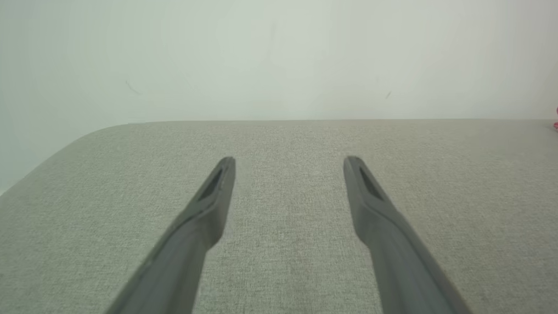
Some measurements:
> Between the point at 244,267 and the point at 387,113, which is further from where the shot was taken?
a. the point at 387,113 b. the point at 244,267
a
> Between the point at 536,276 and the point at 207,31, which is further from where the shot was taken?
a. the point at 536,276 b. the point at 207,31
b
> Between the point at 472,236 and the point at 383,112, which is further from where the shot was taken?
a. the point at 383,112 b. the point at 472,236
a
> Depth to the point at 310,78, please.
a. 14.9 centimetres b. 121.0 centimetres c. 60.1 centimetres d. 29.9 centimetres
c
